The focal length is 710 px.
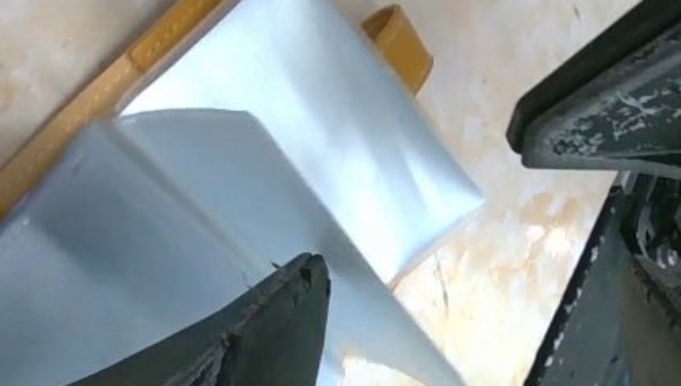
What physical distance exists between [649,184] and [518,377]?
0.149 meters

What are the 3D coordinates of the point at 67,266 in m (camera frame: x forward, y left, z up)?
(0.152, 0.053, -0.015)

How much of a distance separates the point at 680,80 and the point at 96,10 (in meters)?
0.130

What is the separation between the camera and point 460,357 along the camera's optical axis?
257mm

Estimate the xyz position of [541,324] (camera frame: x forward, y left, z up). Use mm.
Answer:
(297, -88, -58)

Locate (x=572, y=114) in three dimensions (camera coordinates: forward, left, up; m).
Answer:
(0.138, -0.047, 0.016)

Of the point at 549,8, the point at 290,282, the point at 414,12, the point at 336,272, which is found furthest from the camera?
the point at 549,8

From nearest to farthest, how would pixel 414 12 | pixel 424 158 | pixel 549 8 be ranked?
pixel 424 158, pixel 414 12, pixel 549 8

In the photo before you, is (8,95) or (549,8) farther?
(549,8)

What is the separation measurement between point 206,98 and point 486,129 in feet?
0.426

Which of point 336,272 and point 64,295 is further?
point 336,272

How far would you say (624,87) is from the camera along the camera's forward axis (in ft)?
0.440

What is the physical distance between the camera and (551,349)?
302mm

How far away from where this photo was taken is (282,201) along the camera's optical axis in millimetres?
159

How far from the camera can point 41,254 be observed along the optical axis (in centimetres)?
14.9

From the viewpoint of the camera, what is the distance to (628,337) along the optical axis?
0.133 metres

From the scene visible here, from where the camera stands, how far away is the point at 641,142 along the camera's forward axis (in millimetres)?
148

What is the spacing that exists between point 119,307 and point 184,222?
0.023m

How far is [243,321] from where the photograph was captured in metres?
0.109

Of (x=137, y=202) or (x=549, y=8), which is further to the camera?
(x=549, y=8)

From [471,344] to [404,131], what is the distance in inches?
3.73

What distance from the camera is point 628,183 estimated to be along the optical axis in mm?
358

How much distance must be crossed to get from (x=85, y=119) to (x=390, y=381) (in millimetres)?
125
